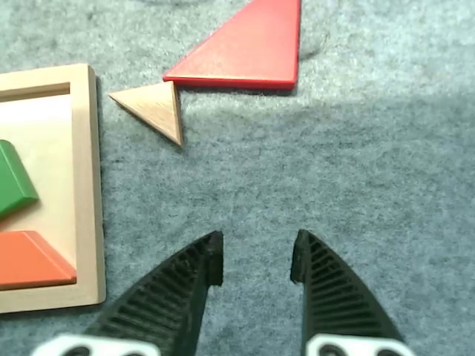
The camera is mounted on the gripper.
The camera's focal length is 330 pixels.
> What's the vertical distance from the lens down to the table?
Roughly 0.168m
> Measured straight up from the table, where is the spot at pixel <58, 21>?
Roughly 0.000m
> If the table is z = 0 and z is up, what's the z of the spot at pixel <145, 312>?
Roughly 0.079m
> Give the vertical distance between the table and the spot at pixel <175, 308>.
Roughly 0.077m
